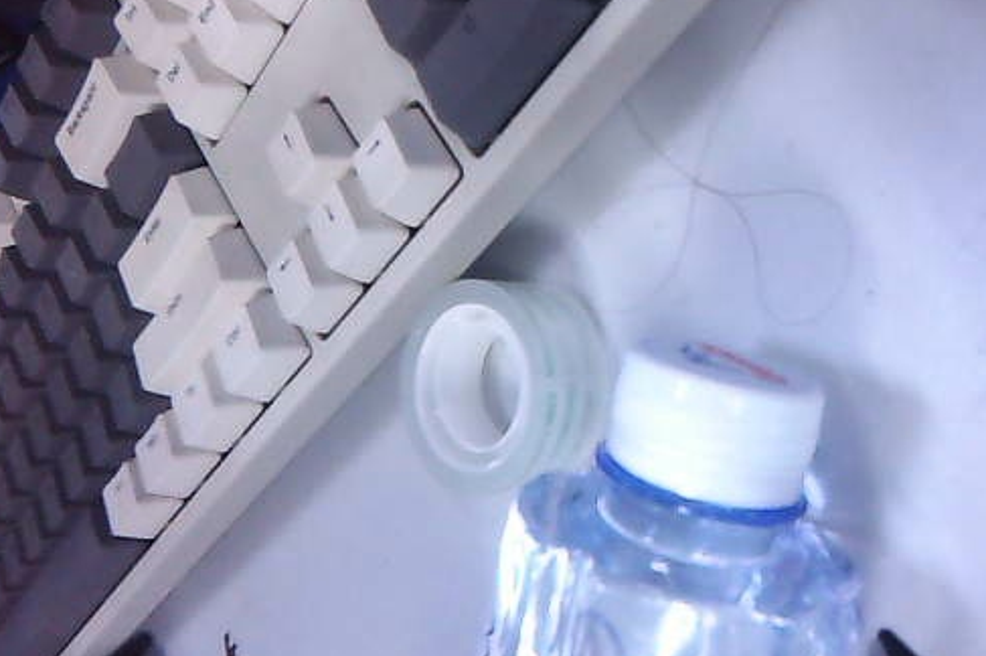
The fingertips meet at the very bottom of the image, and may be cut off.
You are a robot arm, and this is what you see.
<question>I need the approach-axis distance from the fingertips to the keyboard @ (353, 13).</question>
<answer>125 mm</answer>
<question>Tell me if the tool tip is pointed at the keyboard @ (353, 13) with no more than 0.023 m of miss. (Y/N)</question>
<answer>N</answer>
